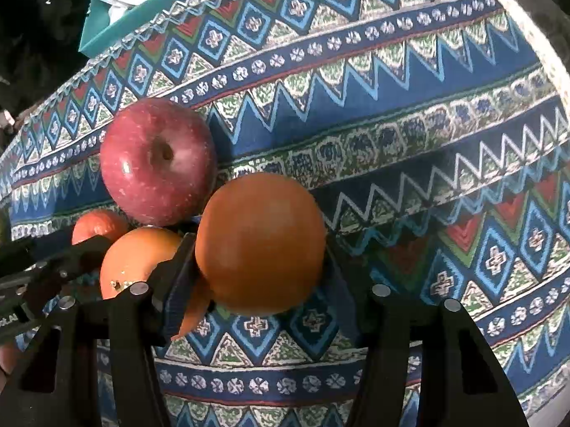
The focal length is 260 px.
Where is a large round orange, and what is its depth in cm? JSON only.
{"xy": [261, 230], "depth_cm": 8.8}
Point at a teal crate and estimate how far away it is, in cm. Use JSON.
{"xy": [100, 35], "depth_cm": 29.0}
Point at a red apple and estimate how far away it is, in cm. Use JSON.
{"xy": [157, 148], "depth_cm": 11.7}
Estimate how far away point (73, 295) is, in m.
0.18
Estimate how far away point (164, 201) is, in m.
0.12
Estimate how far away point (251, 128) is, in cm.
16.4
